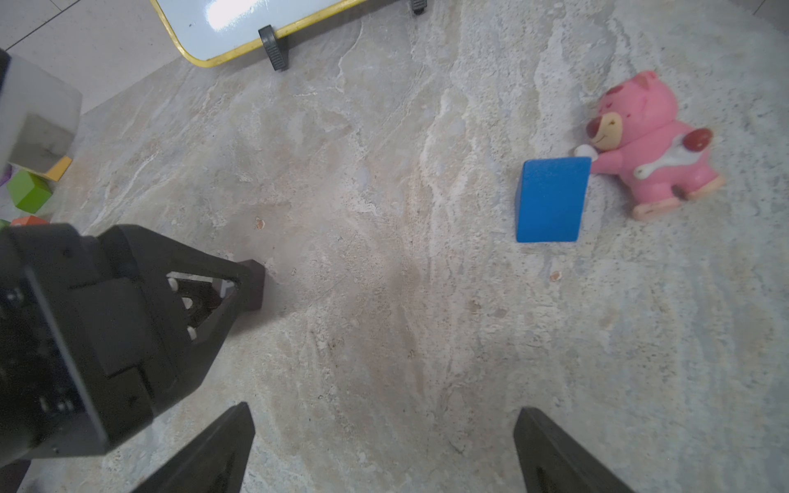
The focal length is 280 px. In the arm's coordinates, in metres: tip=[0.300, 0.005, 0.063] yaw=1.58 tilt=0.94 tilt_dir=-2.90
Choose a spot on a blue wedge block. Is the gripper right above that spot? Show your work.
Blue wedge block: at (551, 199)
Going straight down, the gripper lands at: (414, 413)
Error right in the image ~ 0.080 m
Error up in the image ~ 0.095 m
Image right, in the arm's axes = (cos(yaw), sin(yaw)) = (cos(1.58), sin(1.58)) = (-0.009, 1.000)
Image up, in the arm's axes = (-sin(yaw), cos(yaw)) = (-1.000, -0.009)
Move = error right * image right + error up * image up = 0.080 * (-0.009, 1.000) + 0.095 * (-1.000, -0.009) = (-0.096, 0.079) m
Goal = tip + move = (0.300, 0.005) + (-0.096, 0.079) = (0.204, 0.084) m
Length of the move = sqrt((-0.096)**2 + 0.079**2) = 0.124 m
Lined up (within 0.02 m)? 0.124 >= 0.02, so no
